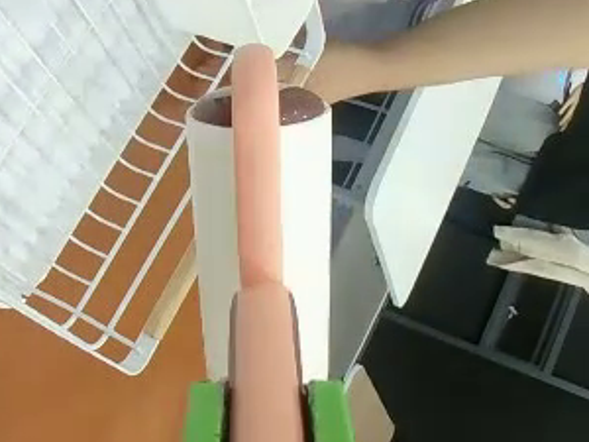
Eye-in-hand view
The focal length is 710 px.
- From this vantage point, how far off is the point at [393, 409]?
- 458.5 cm
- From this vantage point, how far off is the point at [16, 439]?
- 58.1 cm
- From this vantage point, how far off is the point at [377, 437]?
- 256.9 cm
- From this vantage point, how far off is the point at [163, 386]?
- 79.7 cm
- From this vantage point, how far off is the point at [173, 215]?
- 68.6 cm
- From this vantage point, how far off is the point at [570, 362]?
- 442.9 cm
